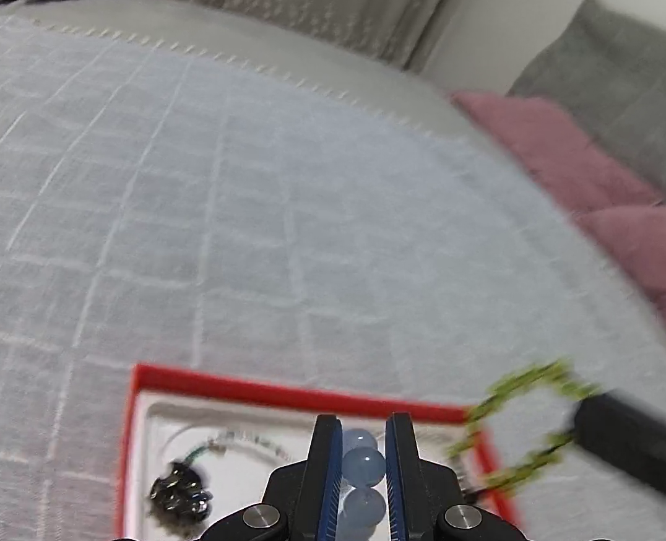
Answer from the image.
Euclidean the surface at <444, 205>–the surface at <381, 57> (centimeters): 173.5
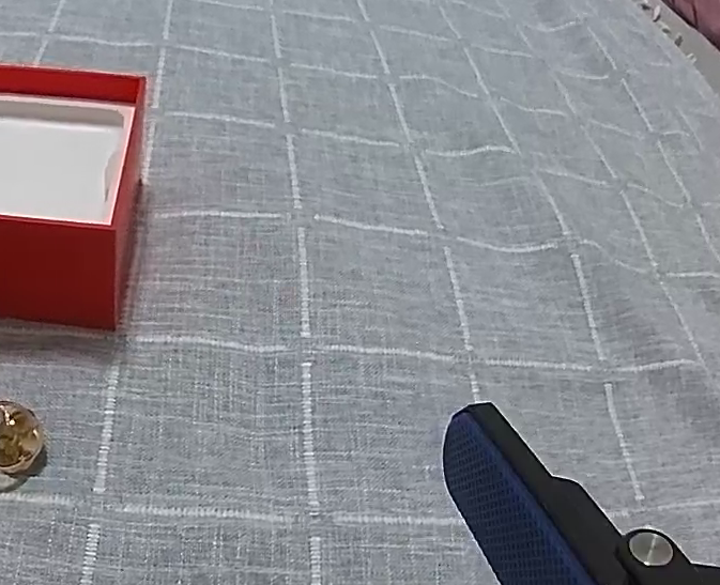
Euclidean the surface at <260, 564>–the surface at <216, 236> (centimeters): 14.6
